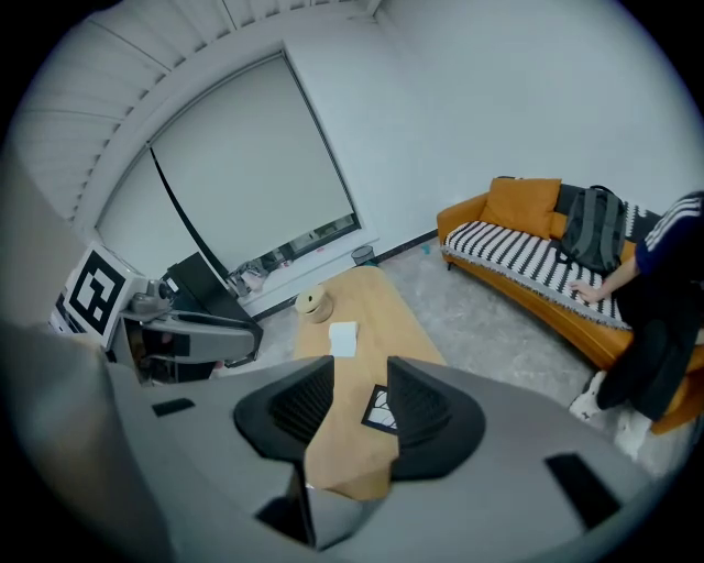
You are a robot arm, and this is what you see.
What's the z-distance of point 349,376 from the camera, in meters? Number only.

0.457

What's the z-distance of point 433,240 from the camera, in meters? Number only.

1.788

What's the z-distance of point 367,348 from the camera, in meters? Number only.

0.520

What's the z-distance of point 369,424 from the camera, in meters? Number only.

0.319

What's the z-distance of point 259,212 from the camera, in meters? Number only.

1.472

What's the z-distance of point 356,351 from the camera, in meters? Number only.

0.525

